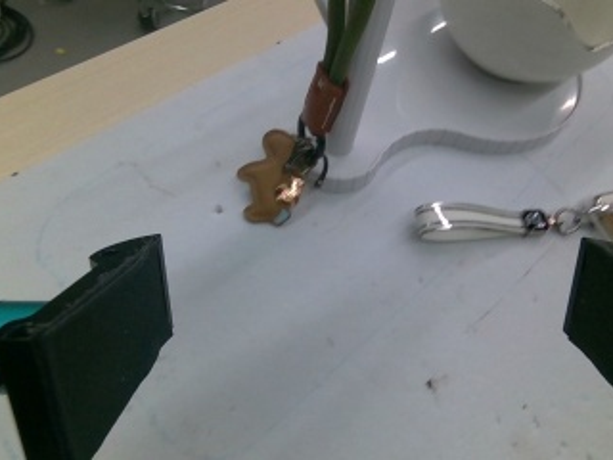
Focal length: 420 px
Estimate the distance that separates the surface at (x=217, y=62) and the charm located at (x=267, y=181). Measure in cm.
I get 14.2 centimetres.
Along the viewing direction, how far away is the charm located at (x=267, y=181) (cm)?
The charm located at (x=267, y=181) sits about 25.0 centimetres away.
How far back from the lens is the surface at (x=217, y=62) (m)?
Close to 0.334 metres.
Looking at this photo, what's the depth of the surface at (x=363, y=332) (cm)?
Its depth is about 22.7 centimetres.
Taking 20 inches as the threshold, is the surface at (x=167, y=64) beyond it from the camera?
no
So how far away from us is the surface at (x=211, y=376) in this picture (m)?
I'd estimate 0.213 metres.
